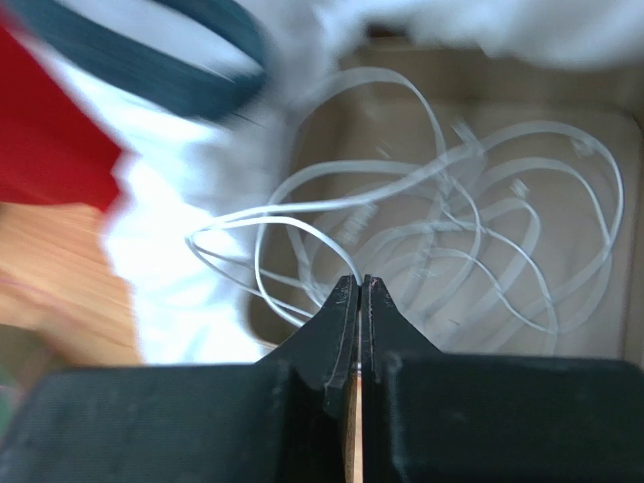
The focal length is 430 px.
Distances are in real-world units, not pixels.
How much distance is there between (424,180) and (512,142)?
0.06 meters

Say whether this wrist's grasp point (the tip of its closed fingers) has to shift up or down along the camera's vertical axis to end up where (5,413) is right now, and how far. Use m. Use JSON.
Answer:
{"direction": "down", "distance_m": 0.111}

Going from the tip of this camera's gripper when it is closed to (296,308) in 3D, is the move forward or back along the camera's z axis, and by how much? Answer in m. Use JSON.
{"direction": "forward", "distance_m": 0.121}

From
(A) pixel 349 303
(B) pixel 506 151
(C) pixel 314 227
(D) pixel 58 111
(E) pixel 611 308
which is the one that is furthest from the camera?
(C) pixel 314 227

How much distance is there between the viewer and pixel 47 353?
0.34 metres

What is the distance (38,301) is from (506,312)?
1.178ft

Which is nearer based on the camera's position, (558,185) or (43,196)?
(558,185)

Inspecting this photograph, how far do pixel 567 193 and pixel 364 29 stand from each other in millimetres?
148

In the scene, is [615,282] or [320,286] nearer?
[615,282]

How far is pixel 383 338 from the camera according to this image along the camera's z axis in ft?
0.30

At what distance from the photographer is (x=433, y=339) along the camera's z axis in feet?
0.77

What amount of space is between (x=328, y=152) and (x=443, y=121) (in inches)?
3.11

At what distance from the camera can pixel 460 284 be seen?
0.782ft

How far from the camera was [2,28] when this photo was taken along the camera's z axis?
0.20 m

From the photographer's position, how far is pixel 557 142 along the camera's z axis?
241 millimetres

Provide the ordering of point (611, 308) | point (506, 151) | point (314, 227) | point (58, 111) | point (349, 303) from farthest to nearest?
point (314, 227) > point (506, 151) > point (58, 111) > point (611, 308) > point (349, 303)

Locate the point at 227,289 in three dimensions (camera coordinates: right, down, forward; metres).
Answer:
(-0.054, 0.028, 0.256)

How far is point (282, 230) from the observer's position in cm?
26.8

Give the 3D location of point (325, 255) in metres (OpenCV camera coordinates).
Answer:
(0.003, 0.009, 0.278)

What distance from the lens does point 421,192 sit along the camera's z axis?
0.874ft

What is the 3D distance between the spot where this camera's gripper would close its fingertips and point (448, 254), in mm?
116

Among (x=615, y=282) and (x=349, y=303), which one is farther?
(x=615, y=282)

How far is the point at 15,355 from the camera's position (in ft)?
1.03

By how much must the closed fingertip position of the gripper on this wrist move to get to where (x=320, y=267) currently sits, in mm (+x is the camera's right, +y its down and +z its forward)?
(-12, 0, 128)

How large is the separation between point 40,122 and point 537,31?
0.760ft

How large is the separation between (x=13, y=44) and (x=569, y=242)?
0.29 metres

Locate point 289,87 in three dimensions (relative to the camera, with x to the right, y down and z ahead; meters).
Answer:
(-0.017, -0.085, 0.241)
